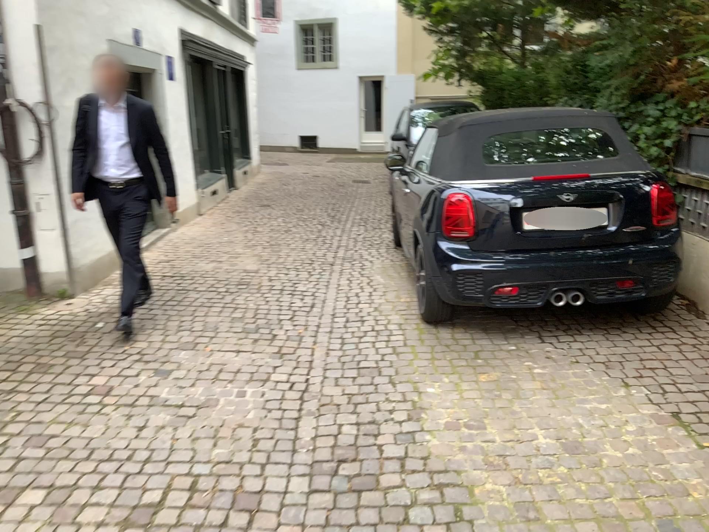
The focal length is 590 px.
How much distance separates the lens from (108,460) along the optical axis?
2.51 m

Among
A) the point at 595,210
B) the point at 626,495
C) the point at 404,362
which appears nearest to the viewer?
the point at 626,495

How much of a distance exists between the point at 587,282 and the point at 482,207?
0.81 m

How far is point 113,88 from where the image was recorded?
378cm

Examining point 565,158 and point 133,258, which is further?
point 133,258

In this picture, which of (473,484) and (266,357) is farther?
(266,357)

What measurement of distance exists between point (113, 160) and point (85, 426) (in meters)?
1.87

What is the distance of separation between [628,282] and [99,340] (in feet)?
11.0

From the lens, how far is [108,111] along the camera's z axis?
3.83 metres

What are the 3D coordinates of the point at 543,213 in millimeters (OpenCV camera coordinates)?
(1174, -320, 3557)

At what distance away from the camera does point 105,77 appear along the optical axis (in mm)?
3742

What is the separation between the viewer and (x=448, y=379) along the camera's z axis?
3.13m

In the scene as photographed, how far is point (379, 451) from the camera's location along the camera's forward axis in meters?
2.53

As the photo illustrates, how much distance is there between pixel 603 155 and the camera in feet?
12.1

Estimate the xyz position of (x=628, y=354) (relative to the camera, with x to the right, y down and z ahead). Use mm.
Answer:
(1585, 500, 3332)

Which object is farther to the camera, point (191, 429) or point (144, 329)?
point (144, 329)

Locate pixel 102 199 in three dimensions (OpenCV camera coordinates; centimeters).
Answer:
(-168, -46, 402)

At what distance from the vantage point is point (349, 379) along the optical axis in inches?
126

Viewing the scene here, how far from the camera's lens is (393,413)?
112 inches

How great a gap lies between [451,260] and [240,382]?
1.45 meters

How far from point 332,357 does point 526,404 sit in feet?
3.78

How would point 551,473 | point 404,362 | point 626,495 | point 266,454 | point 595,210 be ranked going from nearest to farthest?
point 626,495
point 551,473
point 266,454
point 404,362
point 595,210

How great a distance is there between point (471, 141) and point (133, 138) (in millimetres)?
2222
